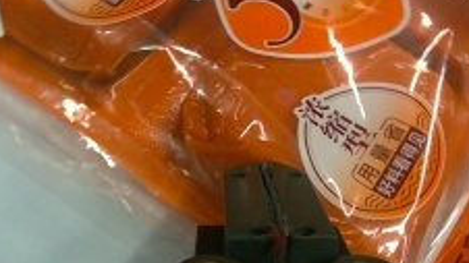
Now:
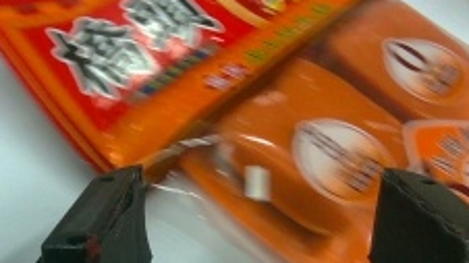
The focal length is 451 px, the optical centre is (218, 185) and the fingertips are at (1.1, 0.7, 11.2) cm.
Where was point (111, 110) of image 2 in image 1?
out of view
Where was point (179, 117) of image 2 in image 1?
out of view
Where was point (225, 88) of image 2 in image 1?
out of view
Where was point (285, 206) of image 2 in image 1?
[28, 39]
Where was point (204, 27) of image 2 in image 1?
out of view
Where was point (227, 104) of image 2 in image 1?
out of view
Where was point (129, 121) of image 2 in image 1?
out of view
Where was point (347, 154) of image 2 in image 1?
out of view
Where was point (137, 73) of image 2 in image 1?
out of view
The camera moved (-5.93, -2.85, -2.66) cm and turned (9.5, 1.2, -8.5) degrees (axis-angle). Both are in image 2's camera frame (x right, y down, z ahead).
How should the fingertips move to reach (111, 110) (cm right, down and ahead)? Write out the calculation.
Same point in image 1: out of view, so can't triangulate
Depth by eye ≈ 15.3 cm
Right of the camera = (x - centre x) × depth / focal length = (111 - 218) × 15.3 / 451 = -3.6 cm
Down from the camera = (y - centre y) × depth / focal length = (110 - 185) × 15.3 / 451 = -2.5 cm
Offset = (right, down, depth) - fingertips = (-3.6, -2.5, 15.3) - (1.1, 0.7, 11.2) = (-4.7, -3.2, 4.1) cm
If I closed now, would that point be between the fingertips? no
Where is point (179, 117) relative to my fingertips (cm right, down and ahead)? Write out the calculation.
Same point in image 1: out of view, so can't triangulate
Depth by eye ≈ 15.7 cm
Right of the camera = (x - centre x) × depth / focal length = (179 - 218) × 15.7 / 451 = -1.4 cm
Down from the camera = (y - centre y) × depth / focal length = (117 - 185) × 15.7 / 451 = -2.4 cm
Offset = (right, down, depth) - fingertips = (-1.4, -2.4, 15.7) - (1.1, 0.7, 11.2) = (-2.5, -3.1, 4.5) cm
If I closed now, would that point be between the fingertips? no
